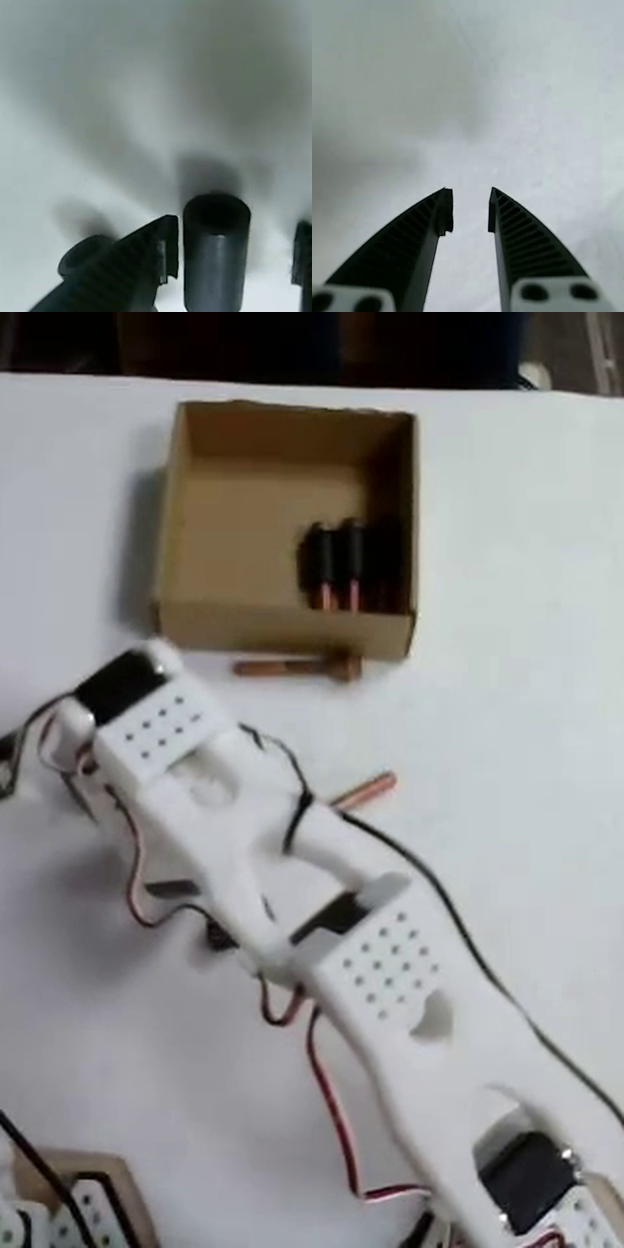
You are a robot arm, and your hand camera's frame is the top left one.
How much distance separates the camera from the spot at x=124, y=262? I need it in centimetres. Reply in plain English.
In camera coordinates, the spot at x=124, y=262 has a depth of 10.8 cm.
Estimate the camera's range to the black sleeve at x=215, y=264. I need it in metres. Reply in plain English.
In this image, the depth of the black sleeve at x=215, y=264 is roughly 0.119 m.
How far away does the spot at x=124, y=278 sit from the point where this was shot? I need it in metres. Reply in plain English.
The range from the camera to the spot at x=124, y=278 is 0.102 m.
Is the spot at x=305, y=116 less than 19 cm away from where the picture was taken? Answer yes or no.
yes
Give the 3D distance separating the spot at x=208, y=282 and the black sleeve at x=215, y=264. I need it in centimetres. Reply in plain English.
The actual distance between the spot at x=208, y=282 and the black sleeve at x=215, y=264 is close to 0.7 cm.
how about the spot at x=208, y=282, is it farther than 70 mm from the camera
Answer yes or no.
yes
